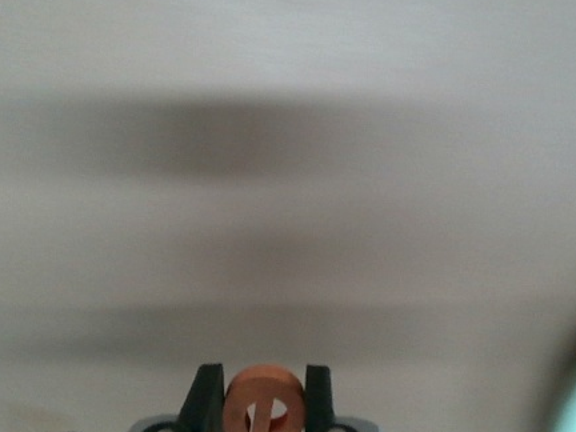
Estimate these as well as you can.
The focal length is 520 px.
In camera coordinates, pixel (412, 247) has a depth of 21 centimeters.
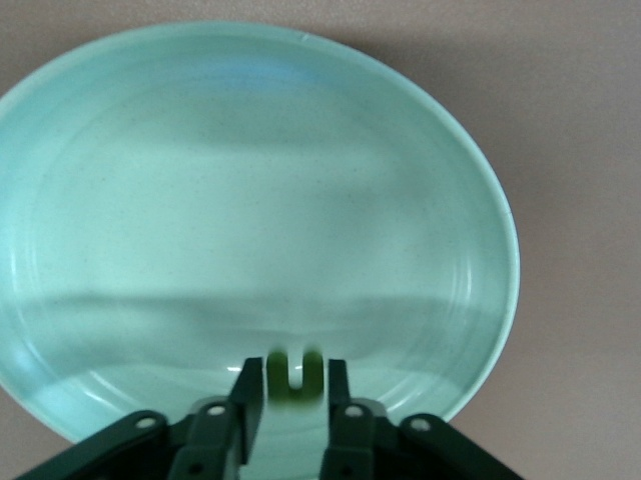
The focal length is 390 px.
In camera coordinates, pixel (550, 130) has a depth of 14 centimeters.
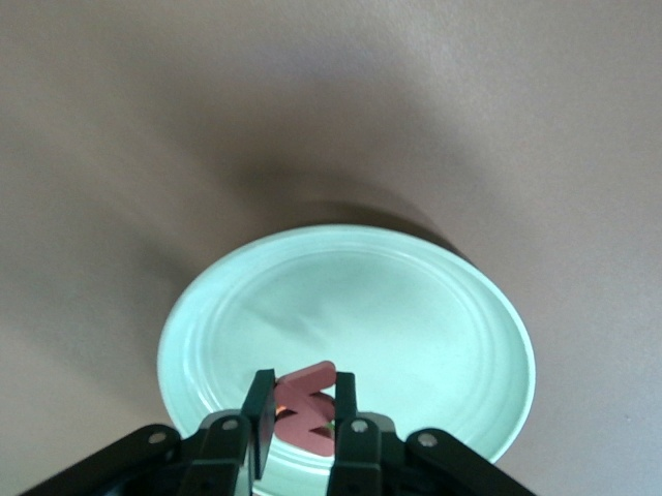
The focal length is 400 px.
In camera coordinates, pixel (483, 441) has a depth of 23 centimeters.
